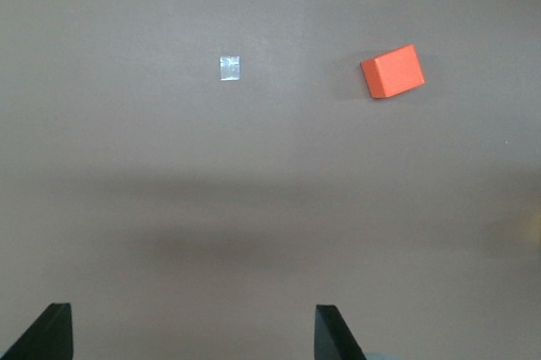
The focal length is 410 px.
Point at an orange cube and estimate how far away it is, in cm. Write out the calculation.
Position in the image: (393, 72)
Endpoints: (386, 52), (400, 91)
Size in the image = √((400 - 386)² + (91 - 52)²) = 41 px
Real size ≈ 4.9 cm
Distance from the camera = focal length · real size / size in the image = 410 · 4.9 / 41 = 49.0 cm
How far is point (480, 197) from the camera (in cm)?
55.3
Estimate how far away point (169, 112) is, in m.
0.537
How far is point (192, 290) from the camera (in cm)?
57.2
